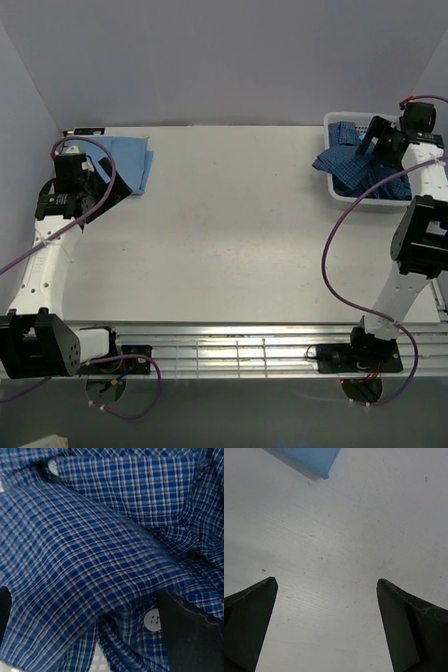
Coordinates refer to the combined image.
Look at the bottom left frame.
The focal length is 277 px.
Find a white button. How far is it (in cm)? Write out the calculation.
Pixel: (151, 620)
Edges: (150, 610), (153, 631)
Size in pixels = sqrt((153 - 150)**2 + (631 - 610)**2) = 21 px
Actual size ~ 1.2 cm
Distance = focal length * actual size / size in pixels = 277 * 1.2 / 21 = 15.8 cm
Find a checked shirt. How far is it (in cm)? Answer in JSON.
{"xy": [81, 553], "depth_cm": 15.4}
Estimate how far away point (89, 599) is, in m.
0.146
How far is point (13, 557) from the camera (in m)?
0.173
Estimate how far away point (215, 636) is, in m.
0.083
